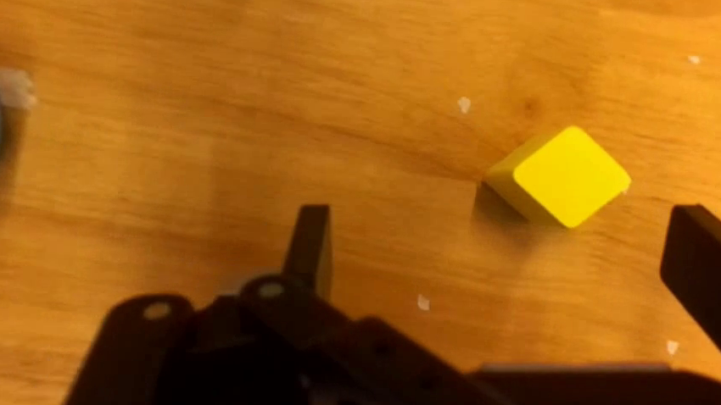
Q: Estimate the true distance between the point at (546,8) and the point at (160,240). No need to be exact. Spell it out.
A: seventeen centimetres
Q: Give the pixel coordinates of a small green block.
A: not in this picture
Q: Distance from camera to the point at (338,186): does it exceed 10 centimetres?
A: yes
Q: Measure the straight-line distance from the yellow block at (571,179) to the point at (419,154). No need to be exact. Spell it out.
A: six centimetres
